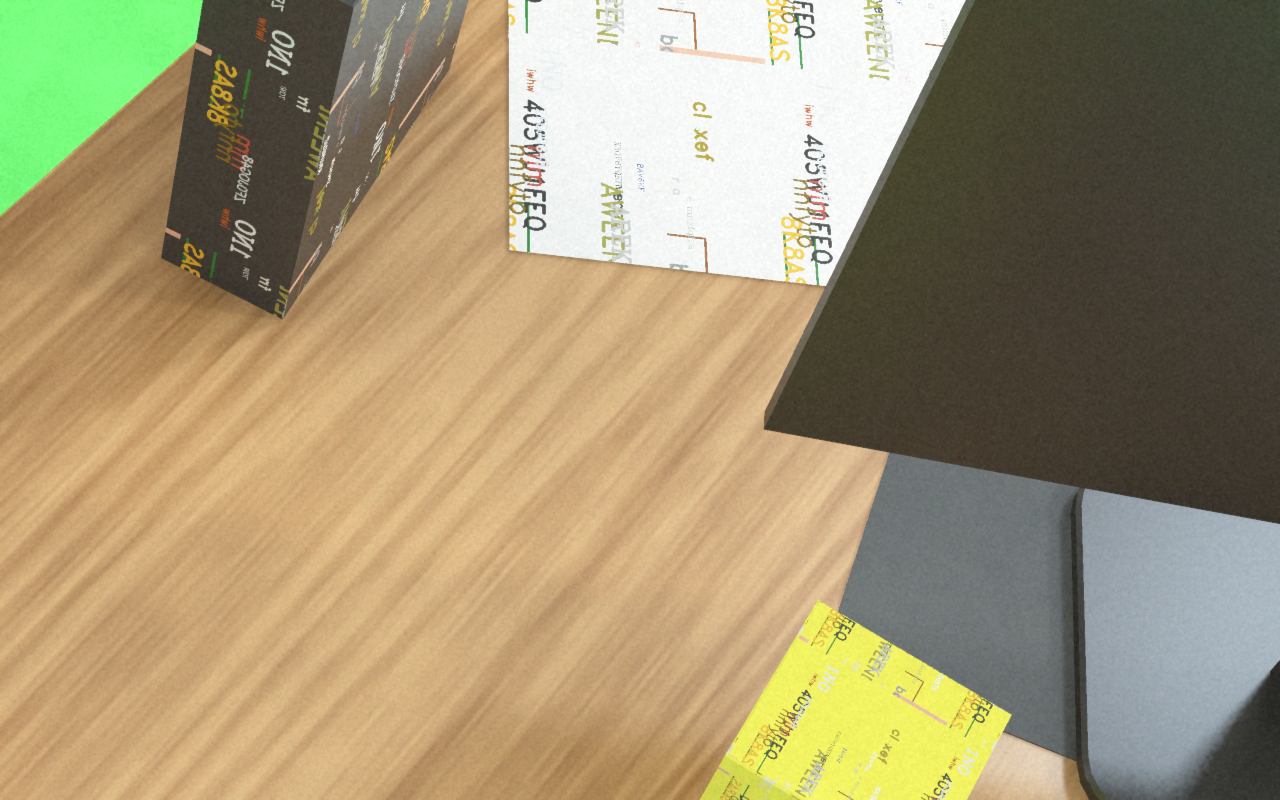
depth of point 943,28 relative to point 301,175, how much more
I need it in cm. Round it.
~25 cm
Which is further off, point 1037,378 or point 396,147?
point 396,147
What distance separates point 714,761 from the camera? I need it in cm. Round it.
~114 cm
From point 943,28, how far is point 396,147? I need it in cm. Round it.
~28 cm
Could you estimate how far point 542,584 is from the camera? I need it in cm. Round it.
~116 cm
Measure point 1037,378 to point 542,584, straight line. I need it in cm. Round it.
~23 cm
